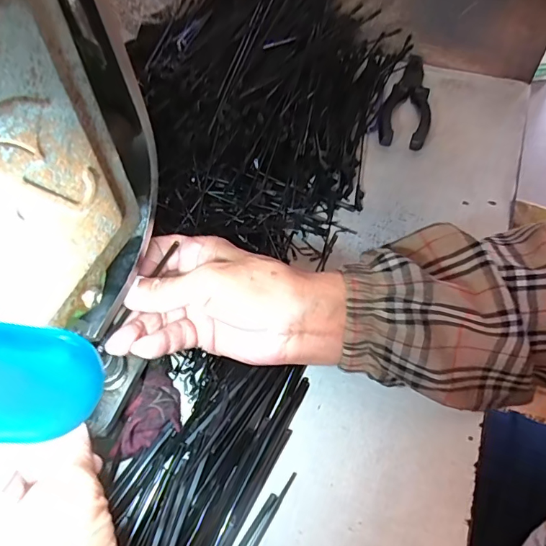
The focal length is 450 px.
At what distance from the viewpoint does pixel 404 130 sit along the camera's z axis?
1.499ft

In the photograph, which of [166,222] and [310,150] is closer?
[166,222]

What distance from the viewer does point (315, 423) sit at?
0.968 feet

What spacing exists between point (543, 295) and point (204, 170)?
269mm

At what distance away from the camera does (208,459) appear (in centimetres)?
27.4

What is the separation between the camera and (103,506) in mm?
177

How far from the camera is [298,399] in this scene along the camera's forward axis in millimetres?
303

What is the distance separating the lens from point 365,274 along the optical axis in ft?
0.883

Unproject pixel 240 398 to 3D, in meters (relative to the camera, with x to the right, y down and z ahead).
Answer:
(-0.021, 0.084, 0.297)

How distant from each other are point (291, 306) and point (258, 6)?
0.367m

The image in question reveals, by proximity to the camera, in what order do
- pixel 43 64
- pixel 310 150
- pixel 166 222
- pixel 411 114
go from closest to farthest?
1. pixel 43 64
2. pixel 166 222
3. pixel 310 150
4. pixel 411 114

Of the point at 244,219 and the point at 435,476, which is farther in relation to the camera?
the point at 244,219

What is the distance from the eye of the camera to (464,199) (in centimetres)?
41.2

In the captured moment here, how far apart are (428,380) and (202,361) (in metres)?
0.153

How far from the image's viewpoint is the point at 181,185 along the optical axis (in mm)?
379

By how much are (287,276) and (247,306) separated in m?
0.029

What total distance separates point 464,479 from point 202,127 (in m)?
0.324

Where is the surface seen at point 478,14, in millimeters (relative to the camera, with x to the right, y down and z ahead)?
(224, -282, 487)

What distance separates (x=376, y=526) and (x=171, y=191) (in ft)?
0.941

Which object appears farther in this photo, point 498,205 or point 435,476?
point 498,205

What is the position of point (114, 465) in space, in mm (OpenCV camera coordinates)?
(-99, 120, 279)

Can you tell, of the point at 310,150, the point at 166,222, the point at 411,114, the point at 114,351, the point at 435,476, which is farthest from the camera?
the point at 411,114

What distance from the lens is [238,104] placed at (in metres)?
0.393
